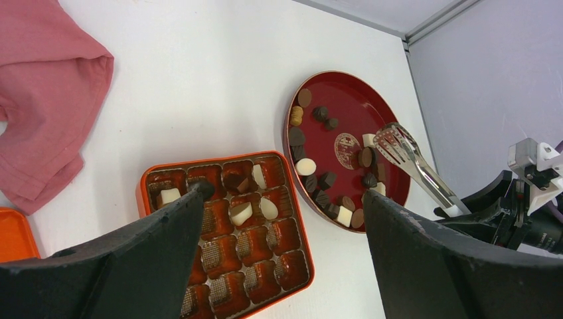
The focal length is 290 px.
Question: If the gripper was sweeping rightward in the camera view to line up with the orange lid and stopped now, which describes its error, stopped short or overshot?
Answer: Overshot.

Question: If the pink cloth at [55, 62] were dragged vertically to the bottom of the photo, would the bottom-left quarter contain it?
Answer: Yes.

Question: Is a rightward sweep from the image centre the one that risks meeting the orange lid?
Answer: No.

Question: To push the pink cloth at [55, 62] off the nearer of the photo's left and right edges, which side of it do I poke, left or right?
Answer: Right.

